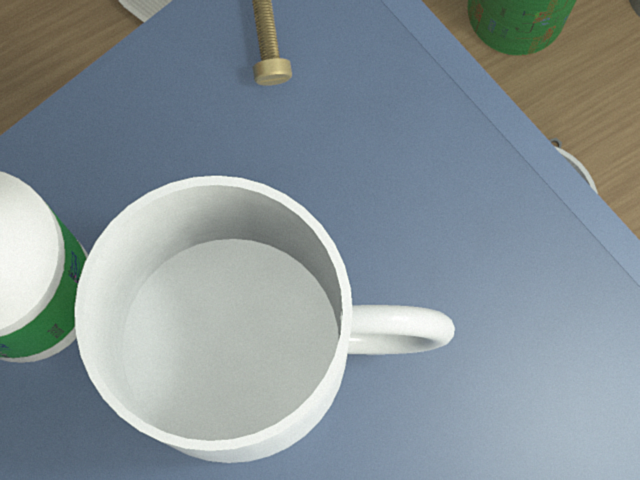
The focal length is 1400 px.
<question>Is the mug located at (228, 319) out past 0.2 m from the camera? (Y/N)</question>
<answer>Y</answer>
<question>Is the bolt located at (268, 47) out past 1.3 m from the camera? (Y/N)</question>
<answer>N</answer>
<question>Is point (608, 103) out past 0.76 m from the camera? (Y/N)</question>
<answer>Y</answer>
